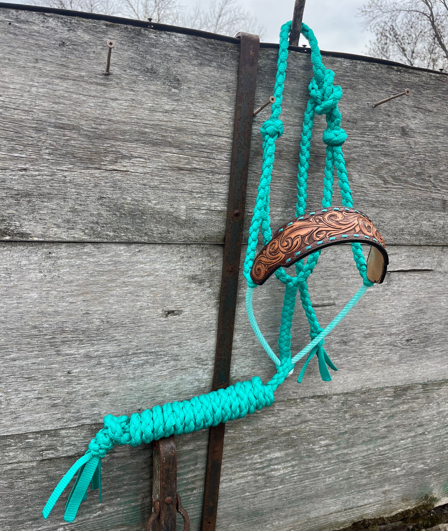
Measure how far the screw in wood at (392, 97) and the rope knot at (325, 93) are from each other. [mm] Around 145 millimetres.
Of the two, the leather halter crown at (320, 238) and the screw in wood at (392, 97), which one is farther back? The screw in wood is farther.
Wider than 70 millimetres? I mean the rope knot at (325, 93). No
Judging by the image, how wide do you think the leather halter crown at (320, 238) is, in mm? I'd estimate 57 millimetres.
